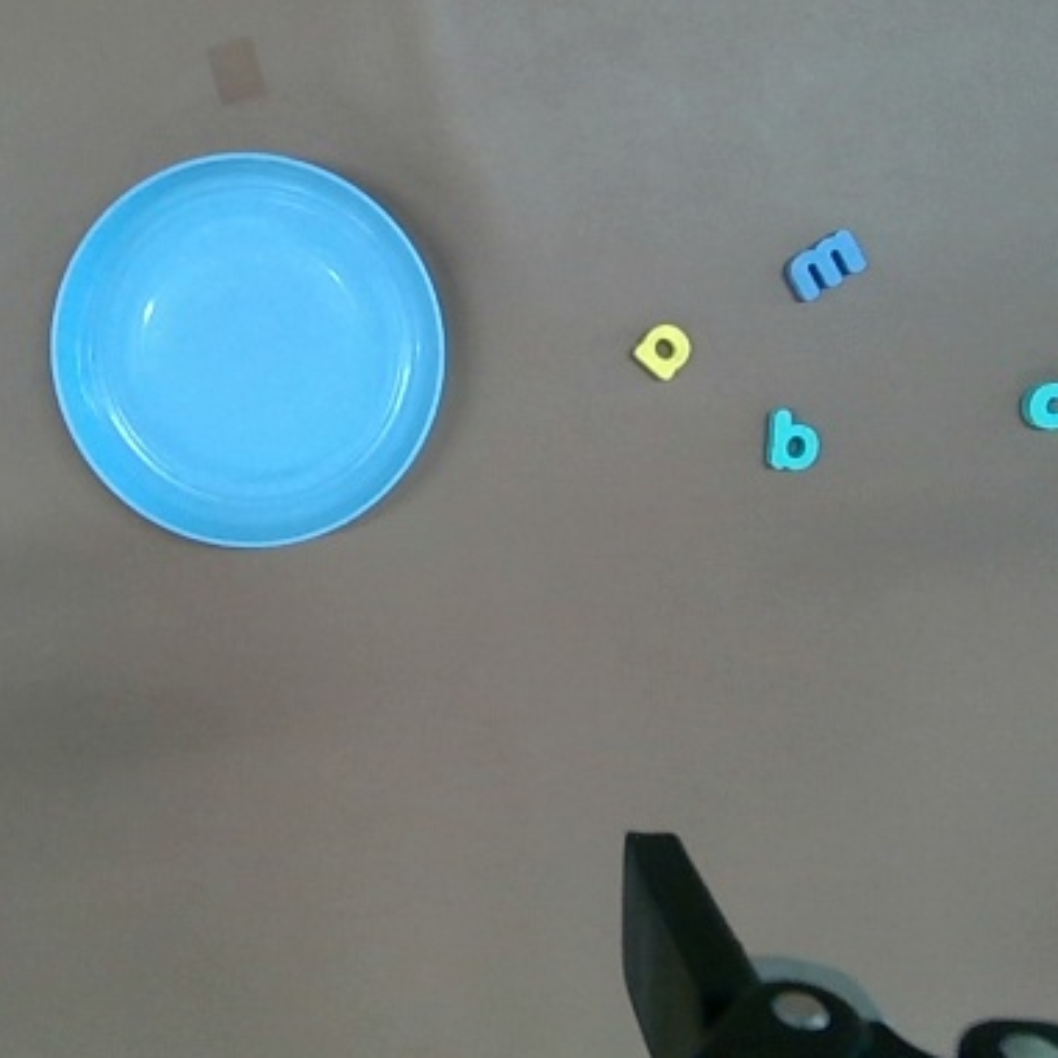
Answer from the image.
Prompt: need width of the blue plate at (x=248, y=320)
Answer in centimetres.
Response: 19.8 cm

